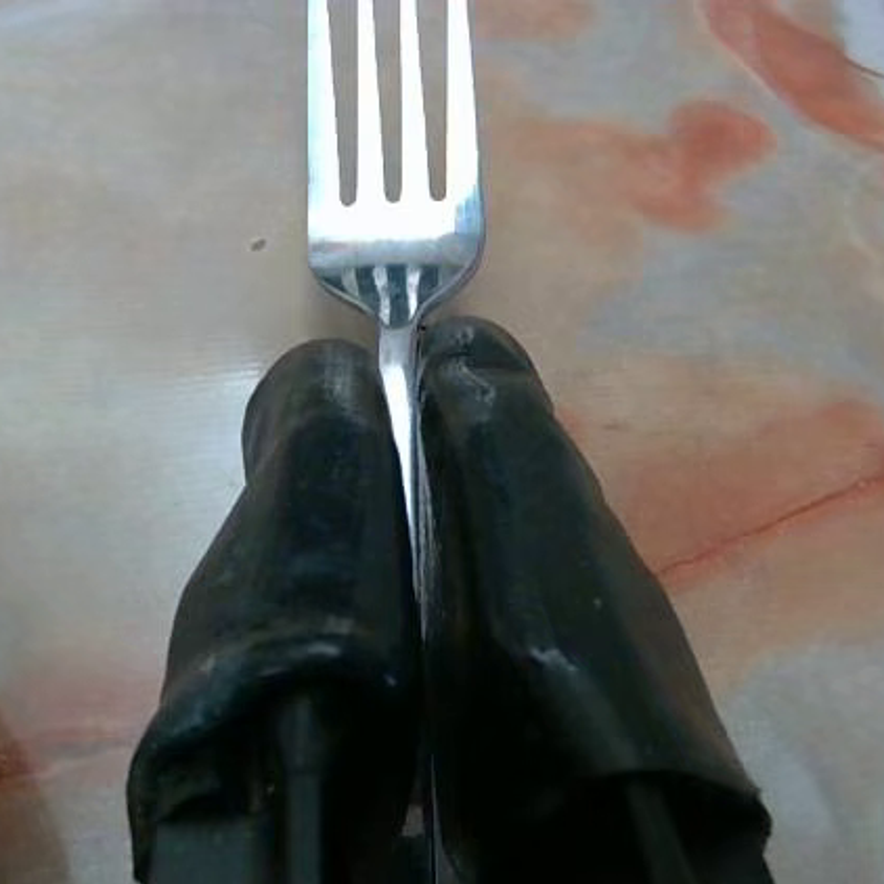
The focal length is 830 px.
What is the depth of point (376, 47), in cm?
14.3
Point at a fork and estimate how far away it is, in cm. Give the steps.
Pixel: (390, 256)
Endpoints: (319, 279), (466, 279)
Size in the image = 466 - 319 = 147 px
Physical size: about 2.2 cm
Distance = focal length * physical size / size in the image = 830 * 2.2 / 147 = 12.4 cm
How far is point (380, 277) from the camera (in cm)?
12.1
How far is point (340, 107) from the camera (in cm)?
13.5
